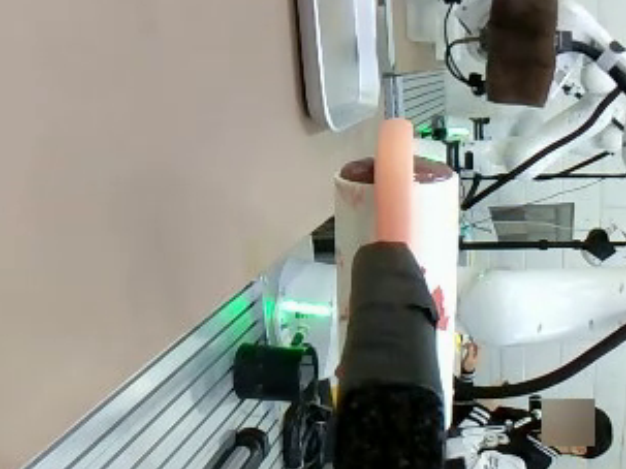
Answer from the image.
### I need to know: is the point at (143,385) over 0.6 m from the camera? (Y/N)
Y

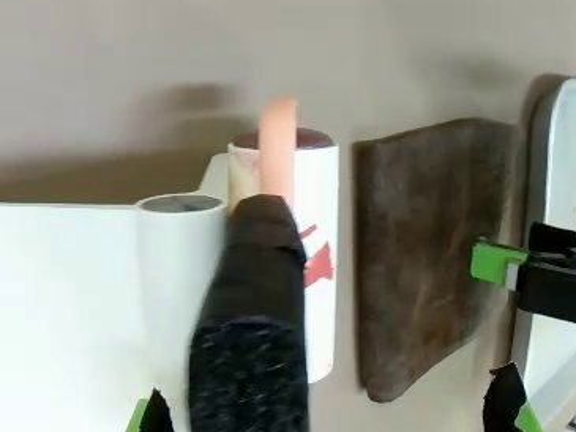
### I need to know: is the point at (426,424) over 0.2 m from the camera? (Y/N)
Y

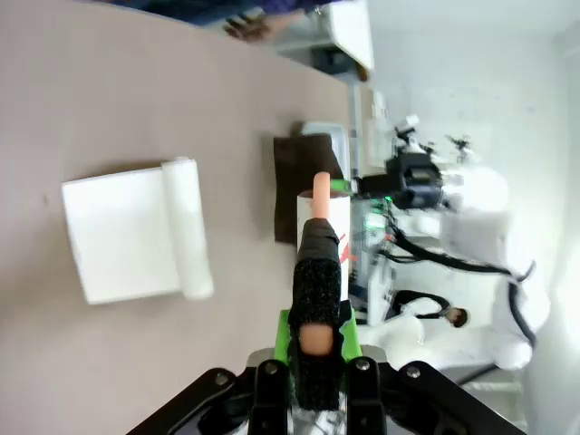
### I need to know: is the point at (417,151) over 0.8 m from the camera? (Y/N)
N

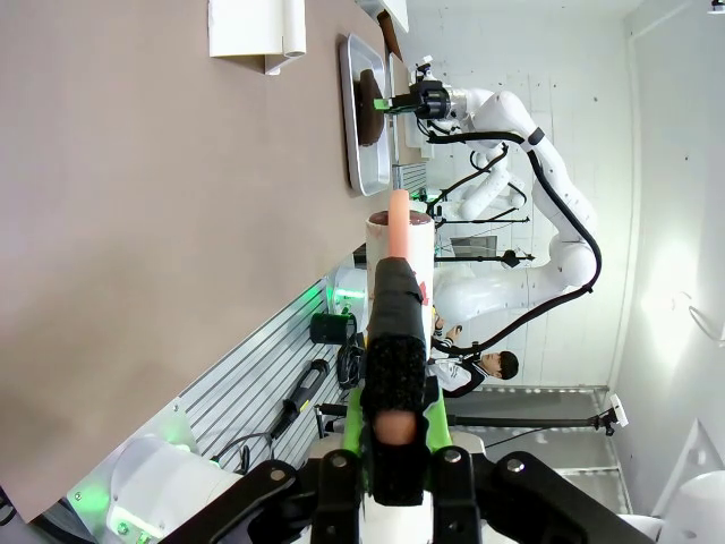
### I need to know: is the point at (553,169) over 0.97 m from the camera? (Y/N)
N

